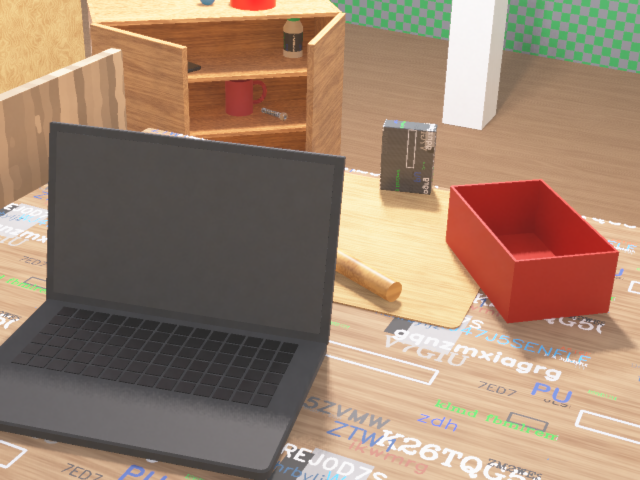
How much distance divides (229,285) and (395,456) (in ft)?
0.869

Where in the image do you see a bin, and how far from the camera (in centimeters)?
(530,235), 128.4 centimeters

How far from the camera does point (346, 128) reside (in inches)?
139.09

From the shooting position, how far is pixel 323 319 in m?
1.029

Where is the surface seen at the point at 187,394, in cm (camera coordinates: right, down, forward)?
(-12.5, 14.6, 94.8)

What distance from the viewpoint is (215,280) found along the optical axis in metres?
1.047

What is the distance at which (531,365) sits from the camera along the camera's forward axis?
1.028m

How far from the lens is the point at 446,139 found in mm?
3462

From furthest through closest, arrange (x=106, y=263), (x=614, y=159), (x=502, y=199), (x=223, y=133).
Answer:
(x=614, y=159)
(x=223, y=133)
(x=502, y=199)
(x=106, y=263)

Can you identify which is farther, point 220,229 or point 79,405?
point 220,229

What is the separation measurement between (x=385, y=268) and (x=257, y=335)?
0.223 m

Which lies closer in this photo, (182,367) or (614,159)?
(182,367)

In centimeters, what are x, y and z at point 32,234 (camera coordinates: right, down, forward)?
(-36.2, -0.7, 126.3)

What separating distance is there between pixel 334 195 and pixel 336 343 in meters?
0.164

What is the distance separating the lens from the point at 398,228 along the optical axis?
129.9 centimetres

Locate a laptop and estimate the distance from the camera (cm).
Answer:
(177, 298), 106.2 cm

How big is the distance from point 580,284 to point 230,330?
38.3 centimetres

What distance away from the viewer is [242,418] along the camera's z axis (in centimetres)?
91.7

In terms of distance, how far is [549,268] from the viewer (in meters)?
1.076
